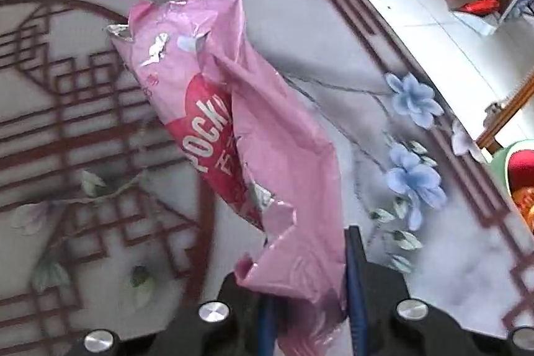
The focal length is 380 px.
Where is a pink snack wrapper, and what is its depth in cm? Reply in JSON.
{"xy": [243, 129], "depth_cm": 11.2}
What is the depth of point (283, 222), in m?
0.10
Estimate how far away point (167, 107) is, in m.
0.12
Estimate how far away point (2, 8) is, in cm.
28.3
